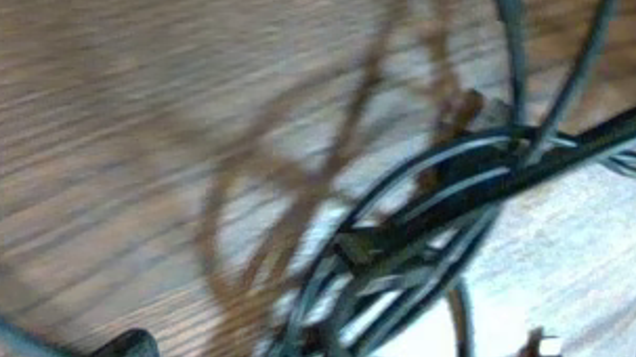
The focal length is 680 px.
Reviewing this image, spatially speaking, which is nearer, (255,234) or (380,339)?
(255,234)

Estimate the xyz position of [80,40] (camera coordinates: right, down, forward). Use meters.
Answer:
(-0.042, -0.025, 0.128)

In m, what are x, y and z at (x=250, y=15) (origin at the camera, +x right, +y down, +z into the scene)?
(-0.014, -0.034, 0.143)

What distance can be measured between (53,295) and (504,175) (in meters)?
0.118

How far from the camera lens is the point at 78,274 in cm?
14.0

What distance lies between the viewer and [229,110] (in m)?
0.147

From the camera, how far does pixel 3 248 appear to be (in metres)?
0.131

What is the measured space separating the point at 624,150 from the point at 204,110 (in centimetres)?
15.1

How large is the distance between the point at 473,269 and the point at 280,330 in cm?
6.4

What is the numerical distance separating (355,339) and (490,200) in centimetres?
5.2

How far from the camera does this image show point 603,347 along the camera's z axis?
253 millimetres

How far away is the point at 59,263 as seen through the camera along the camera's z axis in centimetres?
13.8

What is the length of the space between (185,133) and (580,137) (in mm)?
131

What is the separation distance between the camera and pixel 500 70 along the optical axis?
0.185 metres

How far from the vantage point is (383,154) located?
171 millimetres

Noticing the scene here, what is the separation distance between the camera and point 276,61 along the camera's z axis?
149 millimetres

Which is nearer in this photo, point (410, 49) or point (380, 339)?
point (410, 49)

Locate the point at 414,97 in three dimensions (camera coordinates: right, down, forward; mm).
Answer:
(25, -21, 172)

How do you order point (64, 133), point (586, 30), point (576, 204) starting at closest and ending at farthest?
point (64, 133) < point (586, 30) < point (576, 204)

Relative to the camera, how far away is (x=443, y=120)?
179mm

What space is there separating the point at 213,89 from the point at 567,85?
0.353ft

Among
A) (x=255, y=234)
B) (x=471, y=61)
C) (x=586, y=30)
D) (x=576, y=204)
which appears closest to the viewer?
(x=255, y=234)

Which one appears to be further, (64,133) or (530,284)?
(530,284)
